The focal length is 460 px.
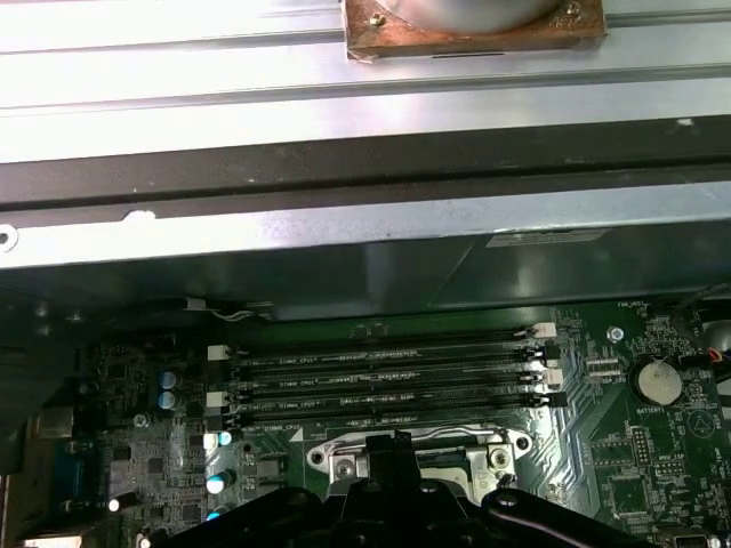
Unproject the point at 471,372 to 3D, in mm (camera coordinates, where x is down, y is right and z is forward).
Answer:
(44, 51, 213)

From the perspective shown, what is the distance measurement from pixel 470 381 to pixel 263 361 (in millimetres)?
98

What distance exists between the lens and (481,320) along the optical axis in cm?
21.9

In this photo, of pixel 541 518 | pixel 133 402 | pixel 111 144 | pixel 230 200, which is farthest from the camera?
pixel 111 144

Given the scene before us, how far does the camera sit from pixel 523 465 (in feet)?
0.673

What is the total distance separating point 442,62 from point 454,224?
0.235 meters

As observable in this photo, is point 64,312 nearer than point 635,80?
Yes

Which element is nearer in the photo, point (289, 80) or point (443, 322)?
point (443, 322)

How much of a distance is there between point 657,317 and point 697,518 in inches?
3.55

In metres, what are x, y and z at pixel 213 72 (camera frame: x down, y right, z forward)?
(-0.125, -0.091, 0.274)

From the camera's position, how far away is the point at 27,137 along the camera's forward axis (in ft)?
0.878

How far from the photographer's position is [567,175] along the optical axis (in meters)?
0.077

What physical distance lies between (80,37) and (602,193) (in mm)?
326

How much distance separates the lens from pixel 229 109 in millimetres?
269

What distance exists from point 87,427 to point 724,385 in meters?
0.304

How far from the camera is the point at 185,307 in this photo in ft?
0.575

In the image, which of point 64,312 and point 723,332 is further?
point 723,332

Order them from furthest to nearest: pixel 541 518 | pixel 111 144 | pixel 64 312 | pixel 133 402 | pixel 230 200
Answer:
pixel 111 144 > pixel 133 402 > pixel 64 312 > pixel 541 518 > pixel 230 200

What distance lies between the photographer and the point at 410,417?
0.210 metres

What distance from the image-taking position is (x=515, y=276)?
162mm

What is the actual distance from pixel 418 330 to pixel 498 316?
0.129 ft

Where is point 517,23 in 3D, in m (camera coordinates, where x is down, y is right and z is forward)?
(-0.151, 0.092, 0.266)

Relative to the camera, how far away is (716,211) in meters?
0.075
